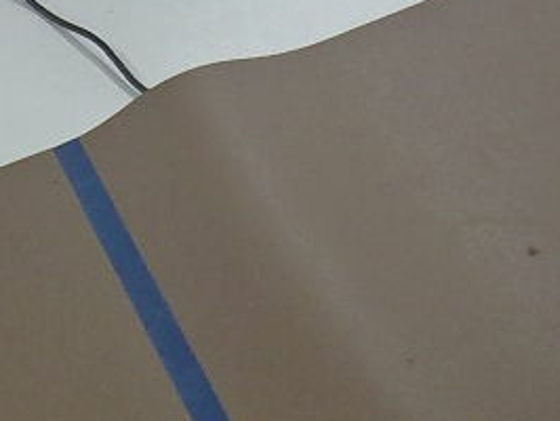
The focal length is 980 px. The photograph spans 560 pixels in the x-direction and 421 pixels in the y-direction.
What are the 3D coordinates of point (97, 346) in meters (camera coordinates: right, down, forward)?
(-0.058, 0.043, 0.305)

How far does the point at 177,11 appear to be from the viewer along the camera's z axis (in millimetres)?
551

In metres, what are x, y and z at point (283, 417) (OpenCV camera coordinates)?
(0.001, 0.062, 0.292)

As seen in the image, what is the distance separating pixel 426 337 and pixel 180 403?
80 millimetres

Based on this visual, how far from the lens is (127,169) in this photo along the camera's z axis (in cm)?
34.8

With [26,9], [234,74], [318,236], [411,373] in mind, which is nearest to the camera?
[411,373]

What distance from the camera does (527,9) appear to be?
396 millimetres

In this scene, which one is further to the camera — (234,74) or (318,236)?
(234,74)

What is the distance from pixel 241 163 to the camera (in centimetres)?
34.8

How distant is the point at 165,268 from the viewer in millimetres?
323

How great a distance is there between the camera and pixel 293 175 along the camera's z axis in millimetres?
347

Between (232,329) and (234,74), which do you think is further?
(234,74)

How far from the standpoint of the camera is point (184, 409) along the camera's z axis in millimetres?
293

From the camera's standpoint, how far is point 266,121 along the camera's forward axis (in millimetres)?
361

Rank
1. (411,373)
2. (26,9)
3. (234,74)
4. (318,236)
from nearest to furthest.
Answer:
1. (411,373)
2. (318,236)
3. (234,74)
4. (26,9)

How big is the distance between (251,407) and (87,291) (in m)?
0.068

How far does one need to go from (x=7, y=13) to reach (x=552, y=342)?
36.9 centimetres

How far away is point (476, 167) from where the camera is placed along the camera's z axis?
1.148 feet

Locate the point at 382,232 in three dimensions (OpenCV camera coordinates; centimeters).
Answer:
(3.4, 0.8, 33.3)

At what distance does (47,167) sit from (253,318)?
0.317ft

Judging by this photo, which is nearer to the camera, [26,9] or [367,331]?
[367,331]

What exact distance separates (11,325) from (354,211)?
0.397 feet

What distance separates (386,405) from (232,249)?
0.074 m
